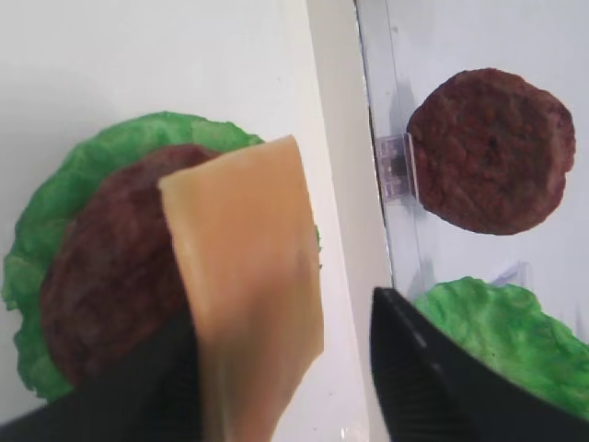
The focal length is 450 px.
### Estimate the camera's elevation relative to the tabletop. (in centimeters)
17.7 cm

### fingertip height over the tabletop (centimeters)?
7.9 cm

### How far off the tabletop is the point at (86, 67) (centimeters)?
0.0 cm

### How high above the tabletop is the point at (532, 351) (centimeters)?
5.7 cm

